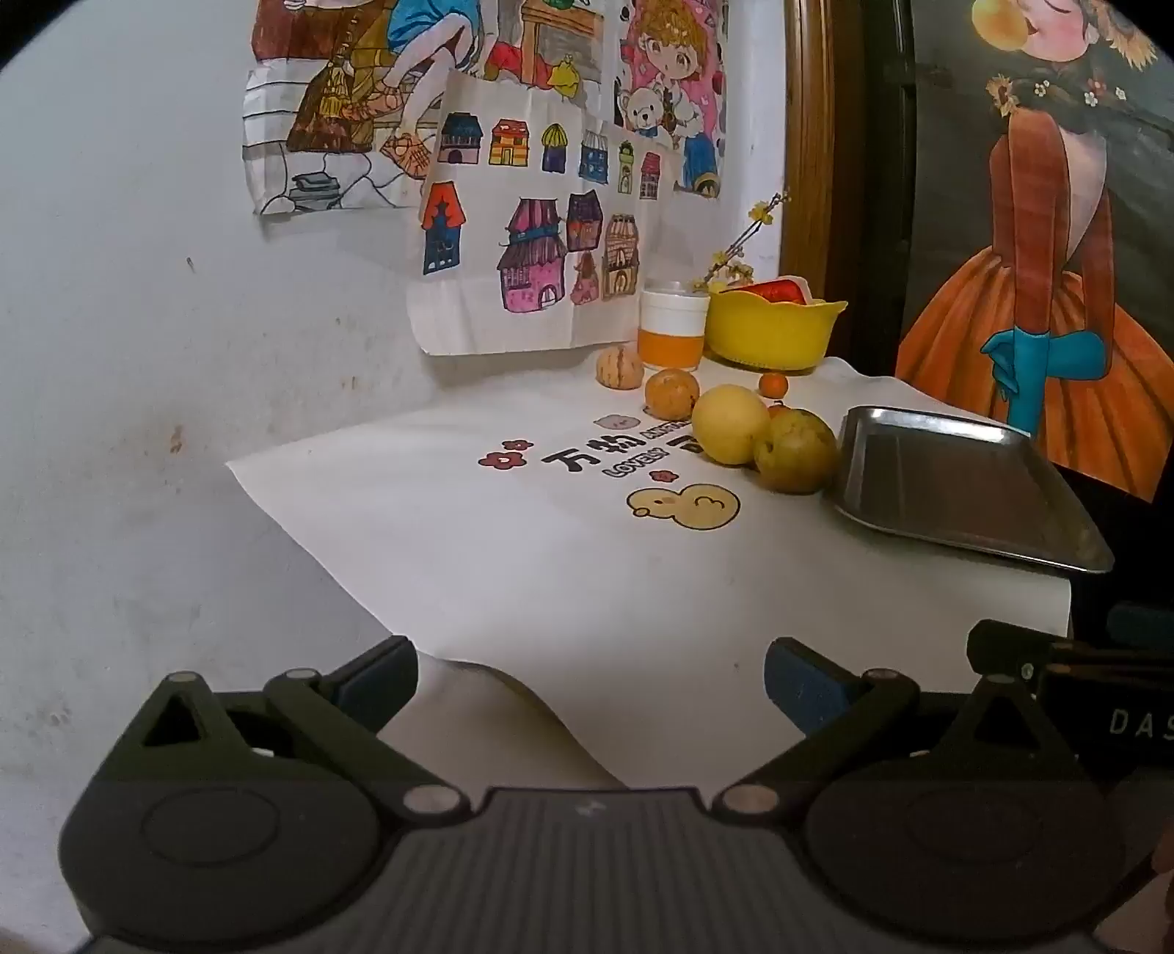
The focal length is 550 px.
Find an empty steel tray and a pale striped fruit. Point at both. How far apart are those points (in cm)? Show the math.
Empty steel tray: at (962, 485), depth ≈ 35.6 cm
Pale striped fruit: at (618, 366), depth ≈ 52.4 cm
Difference across the image ≈ 29.1 cm
Depth difference = 52.4 − 35.6 = 16.8 cm
Straight-line distance = √(difference across the image² + depth difference²) = √(29.1² + 16.8²) = 33.6 cm
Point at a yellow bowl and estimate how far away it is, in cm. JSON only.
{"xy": [771, 327], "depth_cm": 60.5}
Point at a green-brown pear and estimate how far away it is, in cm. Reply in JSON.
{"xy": [797, 452], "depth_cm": 31.3}
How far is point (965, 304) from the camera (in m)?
0.734
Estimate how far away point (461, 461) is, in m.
0.351
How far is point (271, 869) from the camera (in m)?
0.040
